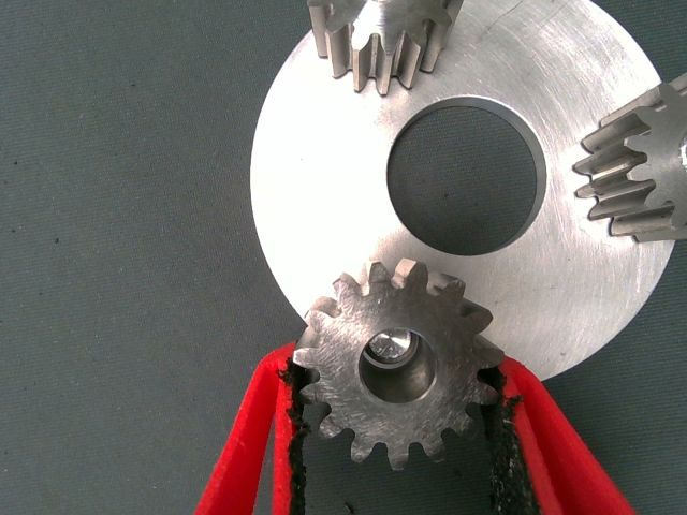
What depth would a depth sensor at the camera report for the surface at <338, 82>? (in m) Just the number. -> 0.129
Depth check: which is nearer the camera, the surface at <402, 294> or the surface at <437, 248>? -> surface at <402, 294>
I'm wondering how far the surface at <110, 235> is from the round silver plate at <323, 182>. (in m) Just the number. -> 0.073
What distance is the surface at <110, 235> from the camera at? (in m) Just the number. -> 0.136
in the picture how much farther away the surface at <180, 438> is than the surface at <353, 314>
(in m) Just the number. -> 0.057
